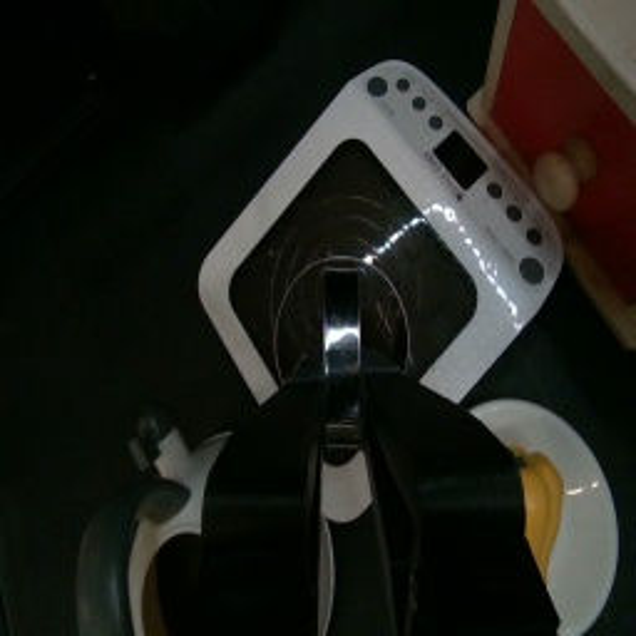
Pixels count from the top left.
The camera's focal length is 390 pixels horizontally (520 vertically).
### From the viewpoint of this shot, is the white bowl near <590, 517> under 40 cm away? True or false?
True

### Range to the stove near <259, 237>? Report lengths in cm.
The camera is 24.0 cm from the stove near <259, 237>.

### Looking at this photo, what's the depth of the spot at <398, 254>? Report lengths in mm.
Close to 223 mm.

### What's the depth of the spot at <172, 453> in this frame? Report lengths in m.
Roughly 0.200 m.

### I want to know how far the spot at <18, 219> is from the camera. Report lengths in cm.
I'd estimate 34.0 cm.

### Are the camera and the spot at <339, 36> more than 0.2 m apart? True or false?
True

